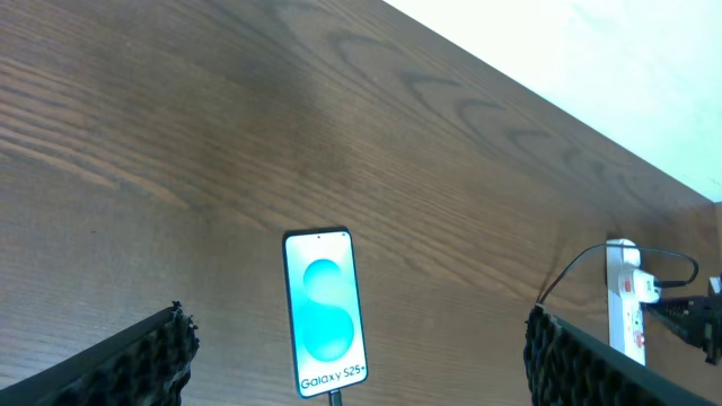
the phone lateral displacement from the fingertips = left by 43 mm
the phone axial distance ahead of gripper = 228 mm
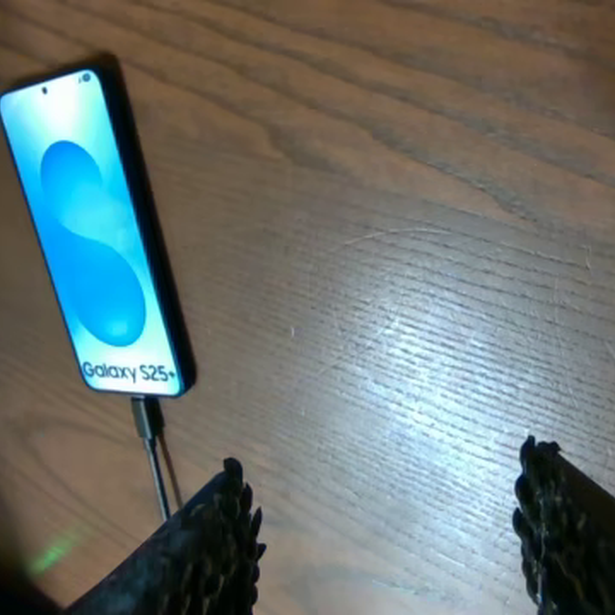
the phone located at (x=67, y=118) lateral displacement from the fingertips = left by 136 mm
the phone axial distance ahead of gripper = 186 mm
